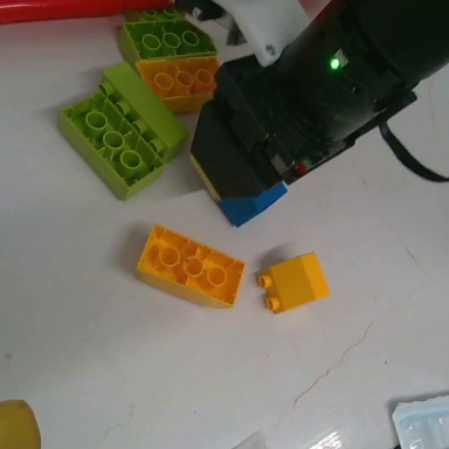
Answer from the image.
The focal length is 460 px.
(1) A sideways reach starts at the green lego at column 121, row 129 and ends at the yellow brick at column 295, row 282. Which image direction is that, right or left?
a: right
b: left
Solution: a
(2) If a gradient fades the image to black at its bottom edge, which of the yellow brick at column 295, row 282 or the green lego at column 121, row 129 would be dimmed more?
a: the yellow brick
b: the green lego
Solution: a
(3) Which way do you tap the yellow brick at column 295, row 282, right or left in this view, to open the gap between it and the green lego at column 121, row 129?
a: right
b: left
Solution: a
